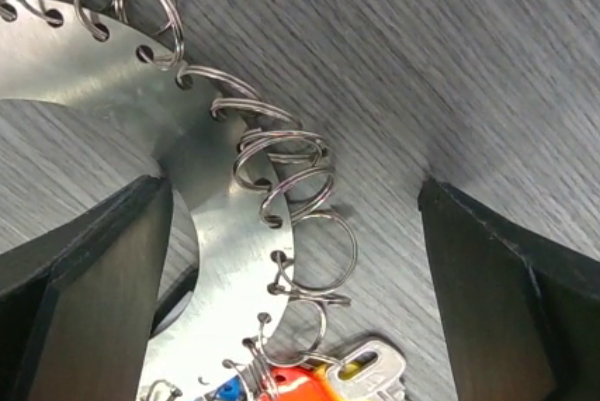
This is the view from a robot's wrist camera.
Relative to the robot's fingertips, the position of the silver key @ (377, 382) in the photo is lower.
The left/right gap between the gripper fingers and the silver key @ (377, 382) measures 0.026 m to the right.
